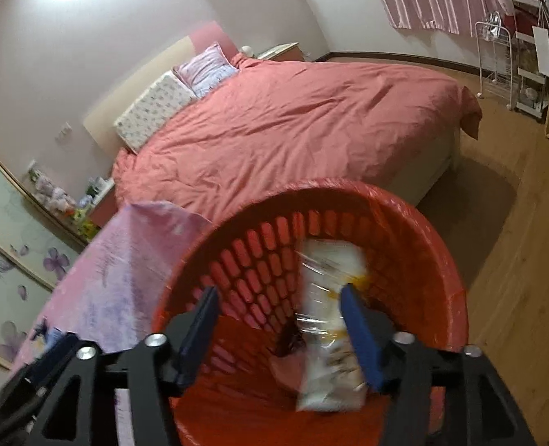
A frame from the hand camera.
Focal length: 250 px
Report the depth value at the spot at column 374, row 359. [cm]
I'd say 6.7 centimeters.
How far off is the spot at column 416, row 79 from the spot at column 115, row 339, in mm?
It's about 1018 millimeters.
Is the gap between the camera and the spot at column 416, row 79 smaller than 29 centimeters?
No.
